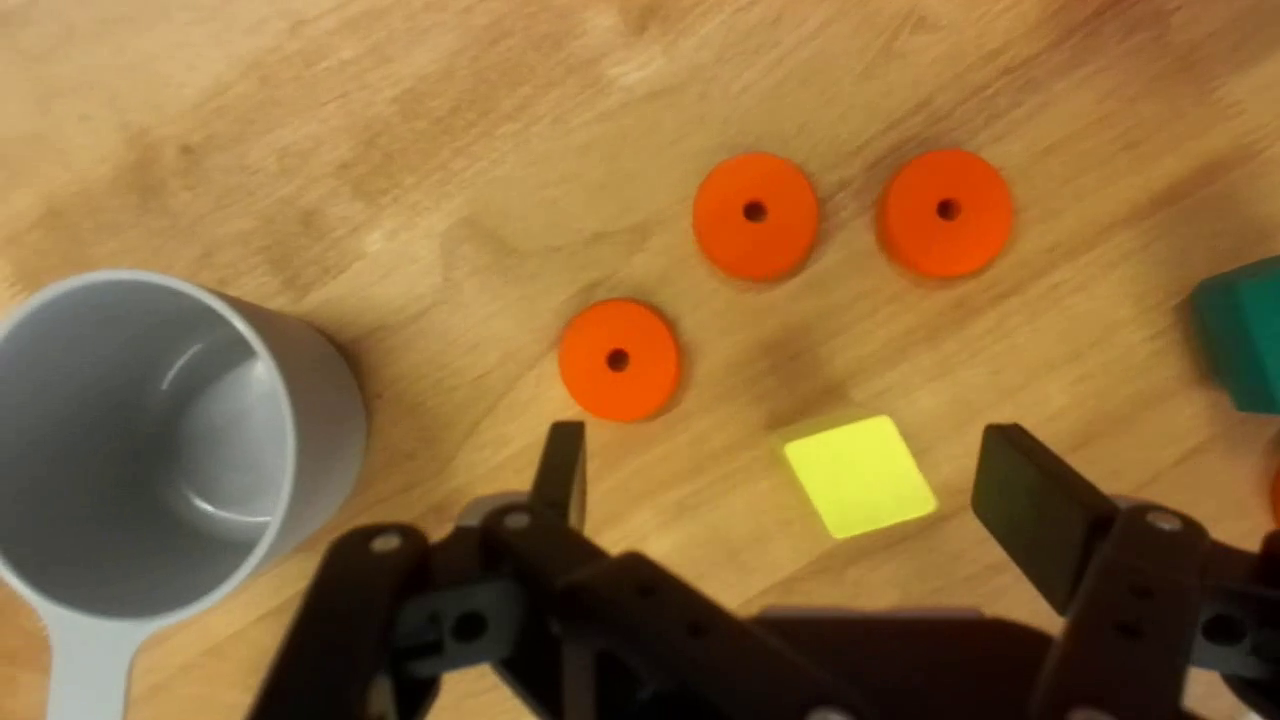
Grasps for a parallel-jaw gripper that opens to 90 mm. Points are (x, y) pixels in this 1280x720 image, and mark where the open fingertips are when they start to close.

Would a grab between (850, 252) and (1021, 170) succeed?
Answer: Yes

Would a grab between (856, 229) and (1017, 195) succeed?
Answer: Yes

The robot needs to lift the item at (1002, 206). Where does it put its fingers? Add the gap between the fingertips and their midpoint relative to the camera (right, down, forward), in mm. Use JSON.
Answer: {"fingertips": [[886, 134], [987, 302]], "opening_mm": 59, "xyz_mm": [88, -44, 220]}

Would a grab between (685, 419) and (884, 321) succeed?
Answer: No

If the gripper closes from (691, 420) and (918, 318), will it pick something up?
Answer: No

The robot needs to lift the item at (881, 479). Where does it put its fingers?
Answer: [[788, 540], [890, 383]]

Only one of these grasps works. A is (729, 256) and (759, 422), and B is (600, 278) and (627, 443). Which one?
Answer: B

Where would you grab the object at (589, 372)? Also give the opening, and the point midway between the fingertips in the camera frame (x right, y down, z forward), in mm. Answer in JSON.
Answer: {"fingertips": [[612, 453], [626, 265]], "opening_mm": 58, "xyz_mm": [-7, -1, 226]}

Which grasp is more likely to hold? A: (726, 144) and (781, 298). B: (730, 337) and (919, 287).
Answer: A

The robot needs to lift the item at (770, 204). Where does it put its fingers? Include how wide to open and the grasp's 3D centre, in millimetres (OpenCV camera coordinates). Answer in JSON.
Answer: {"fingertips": [[664, 182], [845, 262]], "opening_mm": 60, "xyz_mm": [34, -43, 223]}

